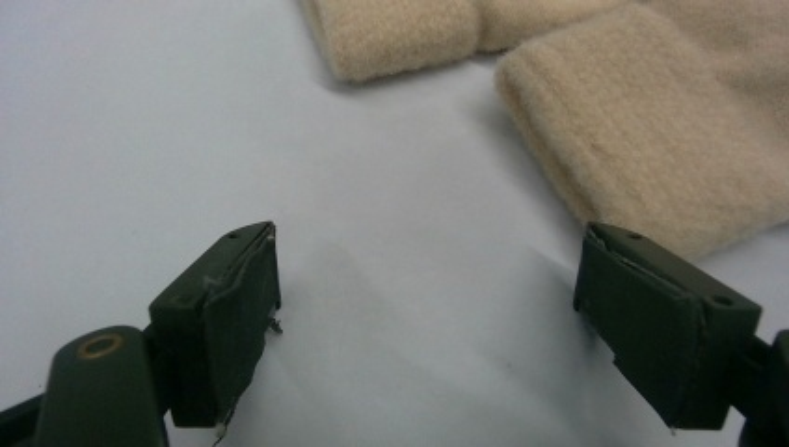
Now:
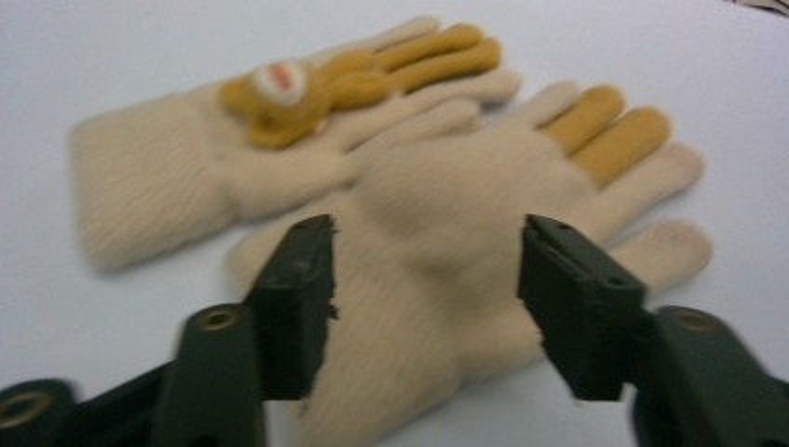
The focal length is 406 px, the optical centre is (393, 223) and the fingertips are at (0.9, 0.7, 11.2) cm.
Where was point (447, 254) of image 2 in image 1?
[782, 67]
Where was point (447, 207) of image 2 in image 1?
[784, 14]
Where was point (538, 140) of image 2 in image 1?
out of view
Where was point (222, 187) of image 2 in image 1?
[480, 1]
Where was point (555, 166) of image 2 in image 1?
out of view
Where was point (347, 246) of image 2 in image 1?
[656, 53]
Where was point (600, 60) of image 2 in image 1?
out of view
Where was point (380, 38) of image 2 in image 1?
out of view
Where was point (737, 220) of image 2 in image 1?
out of view
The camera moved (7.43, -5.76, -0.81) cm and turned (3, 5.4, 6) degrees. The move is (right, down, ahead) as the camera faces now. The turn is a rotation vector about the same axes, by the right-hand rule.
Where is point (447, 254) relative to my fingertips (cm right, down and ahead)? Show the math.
In image 1: (782, 67)
Lens distortion: small
Corrected for the turn = (782, 67) rotated by (-3, -5.4, -6) degrees = (693, 68)
Parallax in x = 693 - 447 = 246 px
Pixels from centre = 693 - 393 = 300 px
Depth = (focal length * move right - pixels from centre * move ahead) / parallax = (406 * 7.43 - 300 * (-0.81)) / 246 = (3016.58 - (-243)) / 246 = 3259.58 / 246 = 13.3 cm
Right of the camera = (x - centre x) * depth / focal length = (447 - 393) * 13.3 / 406 = 1.8 cm
Down from the camera = (y - centre y) * depth / focal length = (254 - 223) * 13.3 / 406 = 1.0 cm
Offset = (right, down, depth) - fingertips = (1.8, 1.0, 13.3) - (0.9, 0.7, 11.2) = (0.9, 0.3, 2.1) cm
Would the fingertips close on that exact spot? no
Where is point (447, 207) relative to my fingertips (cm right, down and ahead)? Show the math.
In image 1: (784, 14)
Lens distortion: small
Corrected for the turn = (784, 14) rotated by (-3, -5.4, -6) degrees = (688, 21)
Parallax in x = 688 - 447 = 241 px
Pixels from centre = 688 - 393 = 295 px
Depth = (focal length * move right - pixels from centre * move ahead) / parallax = (406 * 7.43 - 295 * (-0.81)) / 241 = (3016.58 - (-238.95)) / 241 = 3255.53 / 241 = 13.5 cm
Right of the camera = (x - centre x) * depth / focal length = (447 - 393) * 13.5 / 406 = 1.8 cm
Down from the camera = (y - centre y) * depth / focal length = (207 - 223) * 13.5 / 406 = -0.5 cm
Offset = (right, down, depth) - fingertips = (1.8, -0.5, 13.5) - (0.9, 0.7, 11.2) = (0.9, -1.2, 2.3) cm
Would the fingertips close on that exact spot? no
